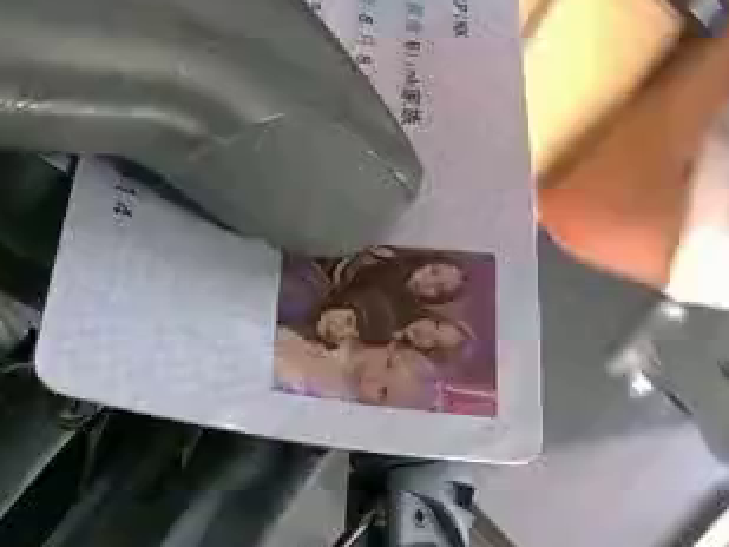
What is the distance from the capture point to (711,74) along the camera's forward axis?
689 mm

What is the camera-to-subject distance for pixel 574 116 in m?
0.678

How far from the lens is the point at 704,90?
0.685 meters

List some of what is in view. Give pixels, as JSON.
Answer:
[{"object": "white card", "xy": [468, 147]}]

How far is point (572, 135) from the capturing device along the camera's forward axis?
2.273 feet

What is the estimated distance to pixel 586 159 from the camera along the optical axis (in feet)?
2.236
